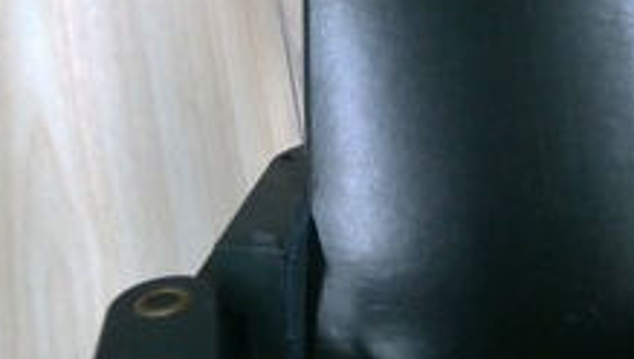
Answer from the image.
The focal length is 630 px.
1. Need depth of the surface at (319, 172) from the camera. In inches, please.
3.3 inches.
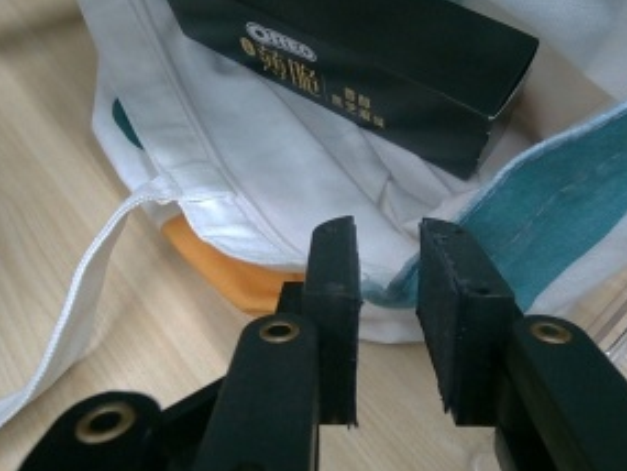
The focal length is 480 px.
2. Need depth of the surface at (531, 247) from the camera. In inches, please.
5.0 inches.
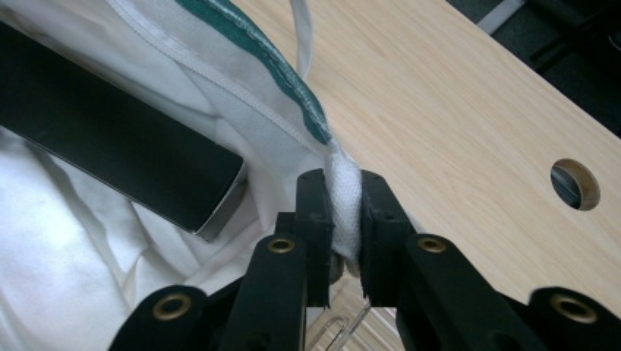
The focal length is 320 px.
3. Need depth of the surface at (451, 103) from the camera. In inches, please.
11.5 inches.
